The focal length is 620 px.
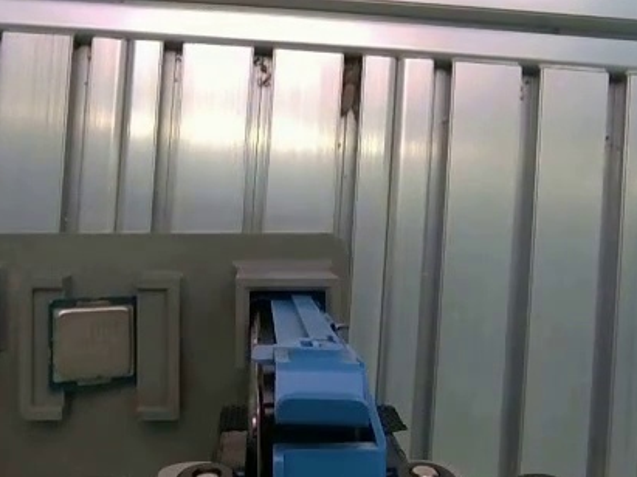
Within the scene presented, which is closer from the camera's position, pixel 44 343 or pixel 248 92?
pixel 44 343

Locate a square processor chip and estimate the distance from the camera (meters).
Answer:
[92,344], 0.247 meters

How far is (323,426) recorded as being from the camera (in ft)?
0.42

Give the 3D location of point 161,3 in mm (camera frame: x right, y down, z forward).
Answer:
(-70, -105, 263)

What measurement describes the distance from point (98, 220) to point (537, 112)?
0.20 m

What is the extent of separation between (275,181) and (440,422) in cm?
12.9

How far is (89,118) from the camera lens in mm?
261

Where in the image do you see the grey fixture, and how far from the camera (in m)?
(191, 267), 0.258 m

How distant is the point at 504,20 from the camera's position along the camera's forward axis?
28.0 centimetres

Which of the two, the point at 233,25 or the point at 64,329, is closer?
the point at 64,329

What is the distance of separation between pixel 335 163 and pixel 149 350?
0.369 ft

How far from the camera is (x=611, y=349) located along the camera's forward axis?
0.955 feet

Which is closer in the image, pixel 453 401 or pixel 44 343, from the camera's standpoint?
pixel 44 343

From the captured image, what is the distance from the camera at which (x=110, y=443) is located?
0.26 metres

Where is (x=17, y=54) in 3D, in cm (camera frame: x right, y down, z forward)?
(-13.3, -8.1, 25.6)

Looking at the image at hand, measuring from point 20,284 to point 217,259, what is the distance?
82 millimetres

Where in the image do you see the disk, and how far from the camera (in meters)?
[320,412], 0.127 meters

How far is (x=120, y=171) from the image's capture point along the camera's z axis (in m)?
0.26

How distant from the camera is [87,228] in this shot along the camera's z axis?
0.860 ft

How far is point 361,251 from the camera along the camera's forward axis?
27.5cm
